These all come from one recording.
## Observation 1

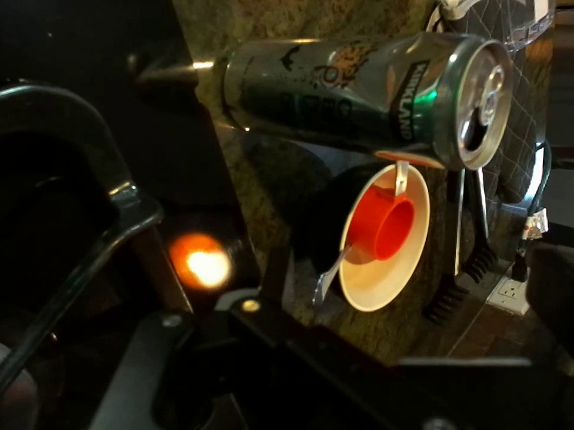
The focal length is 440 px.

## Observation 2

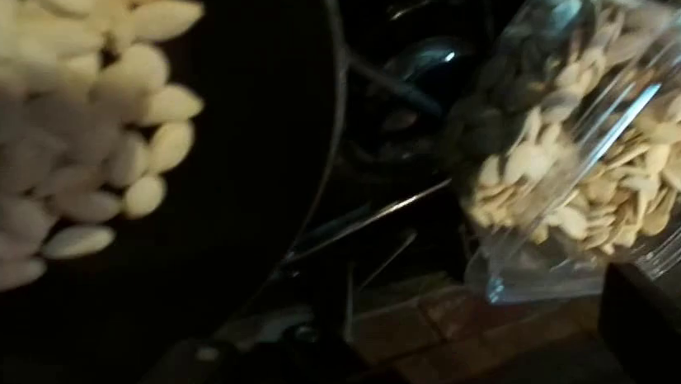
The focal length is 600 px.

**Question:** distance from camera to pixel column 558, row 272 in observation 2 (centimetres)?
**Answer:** I'd estimate 28.4 cm.

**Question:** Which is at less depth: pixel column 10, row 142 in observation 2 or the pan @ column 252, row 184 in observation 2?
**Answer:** Should be pixel column 10, row 142 in observation 2.

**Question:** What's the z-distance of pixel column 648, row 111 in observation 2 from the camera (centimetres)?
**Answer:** Around 25.8 cm.

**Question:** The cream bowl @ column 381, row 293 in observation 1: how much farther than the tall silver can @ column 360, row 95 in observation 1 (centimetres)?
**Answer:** by 14.2 cm

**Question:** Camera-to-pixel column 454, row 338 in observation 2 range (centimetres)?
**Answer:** Close to 46.3 cm.

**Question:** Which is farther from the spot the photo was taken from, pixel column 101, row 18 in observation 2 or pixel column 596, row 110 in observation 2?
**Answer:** Pixel column 596, row 110 in observation 2 is further.

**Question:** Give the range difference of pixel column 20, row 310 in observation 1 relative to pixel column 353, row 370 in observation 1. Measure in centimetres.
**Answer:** Roughly 13.9 cm.

